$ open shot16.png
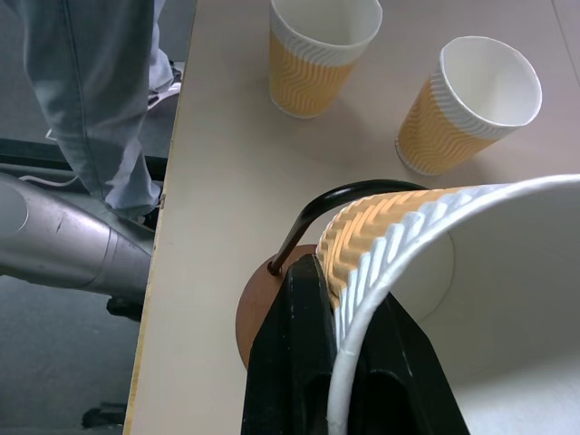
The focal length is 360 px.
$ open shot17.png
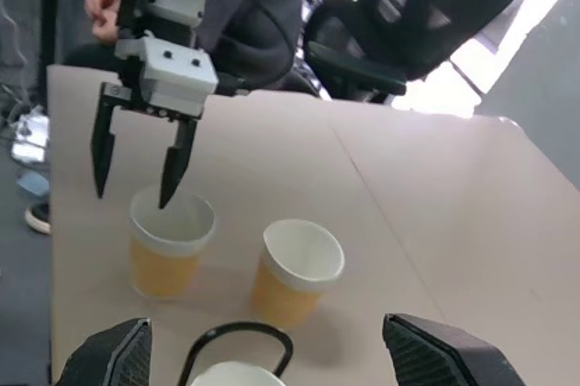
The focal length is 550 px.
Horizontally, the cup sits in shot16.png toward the right.
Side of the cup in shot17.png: left.
